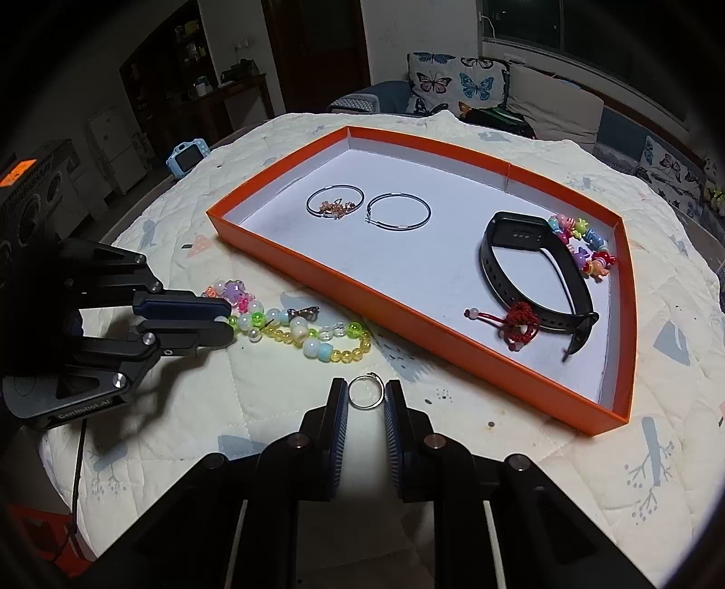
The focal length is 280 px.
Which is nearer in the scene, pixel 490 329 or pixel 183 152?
pixel 490 329

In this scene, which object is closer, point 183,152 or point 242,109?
point 183,152

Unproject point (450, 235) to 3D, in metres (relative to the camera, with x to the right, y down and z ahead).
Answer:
(0.061, -0.055, 0.184)

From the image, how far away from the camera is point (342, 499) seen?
99 millimetres

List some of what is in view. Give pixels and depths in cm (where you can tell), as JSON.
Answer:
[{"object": "red knotted cord", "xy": [521, 320]}, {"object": "small metal charm", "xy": [305, 313], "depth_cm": 15.6}, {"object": "thin silver ring", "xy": [366, 393]}, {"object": "black watch band", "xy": [535, 272]}, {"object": "orange tray", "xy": [363, 290], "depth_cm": 12.7}, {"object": "colourful charm bracelet", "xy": [585, 245]}]

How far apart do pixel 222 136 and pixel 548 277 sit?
3.350 meters

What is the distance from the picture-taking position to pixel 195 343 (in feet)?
0.420

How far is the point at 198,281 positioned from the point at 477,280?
7.78 inches

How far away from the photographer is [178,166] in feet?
1.170

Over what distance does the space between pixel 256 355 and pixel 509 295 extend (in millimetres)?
144

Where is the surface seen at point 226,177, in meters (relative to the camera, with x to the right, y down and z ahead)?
(-0.180, -0.178, 0.301)

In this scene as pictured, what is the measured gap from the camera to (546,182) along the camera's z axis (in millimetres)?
186

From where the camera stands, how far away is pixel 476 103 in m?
1.187

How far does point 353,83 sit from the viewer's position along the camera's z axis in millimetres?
1626

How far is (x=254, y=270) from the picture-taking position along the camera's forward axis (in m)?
0.183

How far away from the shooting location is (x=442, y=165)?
0.782 ft

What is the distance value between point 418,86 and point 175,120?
2058mm

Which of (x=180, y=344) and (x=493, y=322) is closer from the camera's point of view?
(x=180, y=344)
